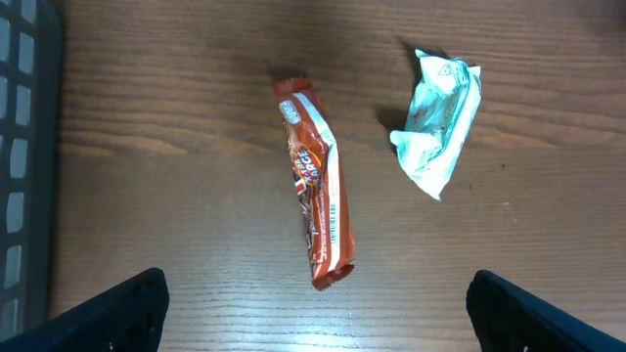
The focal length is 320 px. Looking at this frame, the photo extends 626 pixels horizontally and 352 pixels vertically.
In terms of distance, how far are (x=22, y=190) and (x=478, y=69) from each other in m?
0.362

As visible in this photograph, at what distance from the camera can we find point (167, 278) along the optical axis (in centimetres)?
26.8

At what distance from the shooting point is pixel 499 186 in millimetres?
299

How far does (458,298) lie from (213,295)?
0.722 ft

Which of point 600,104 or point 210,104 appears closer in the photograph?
point 210,104

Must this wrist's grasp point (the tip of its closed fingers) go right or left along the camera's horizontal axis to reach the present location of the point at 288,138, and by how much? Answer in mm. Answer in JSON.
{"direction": "left", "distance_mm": 23}

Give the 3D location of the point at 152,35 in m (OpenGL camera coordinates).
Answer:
(-0.143, 0.123, -0.274)

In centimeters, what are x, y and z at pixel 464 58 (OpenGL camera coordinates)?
(14.1, 11.3, -30.1)

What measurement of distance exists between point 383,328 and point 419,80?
9.00 inches

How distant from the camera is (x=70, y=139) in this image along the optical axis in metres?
0.265

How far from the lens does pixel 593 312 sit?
30.3 centimetres

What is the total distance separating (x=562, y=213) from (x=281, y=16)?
0.326m

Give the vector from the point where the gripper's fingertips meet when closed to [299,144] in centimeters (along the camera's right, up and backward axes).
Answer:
(-1.3, 6.1, -16.7)

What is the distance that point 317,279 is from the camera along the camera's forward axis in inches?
9.70

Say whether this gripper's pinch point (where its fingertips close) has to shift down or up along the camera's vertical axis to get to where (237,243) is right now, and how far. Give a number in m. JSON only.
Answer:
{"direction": "down", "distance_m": 0.024}

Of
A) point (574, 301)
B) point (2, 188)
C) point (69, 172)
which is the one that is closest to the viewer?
point (2, 188)

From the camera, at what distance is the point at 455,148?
257mm

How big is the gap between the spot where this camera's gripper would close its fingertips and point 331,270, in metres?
0.164

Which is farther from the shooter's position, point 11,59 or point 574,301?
point 574,301

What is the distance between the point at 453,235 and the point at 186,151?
25.2 centimetres

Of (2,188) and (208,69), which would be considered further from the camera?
(208,69)

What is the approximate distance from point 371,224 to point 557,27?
269 millimetres

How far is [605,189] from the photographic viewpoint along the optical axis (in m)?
0.310

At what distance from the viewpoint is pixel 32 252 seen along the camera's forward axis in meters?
0.232

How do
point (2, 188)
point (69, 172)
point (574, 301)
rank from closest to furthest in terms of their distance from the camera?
point (2, 188) → point (69, 172) → point (574, 301)

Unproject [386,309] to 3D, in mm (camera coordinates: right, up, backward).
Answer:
(63, -119, -285)

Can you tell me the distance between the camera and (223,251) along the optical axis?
0.898 ft
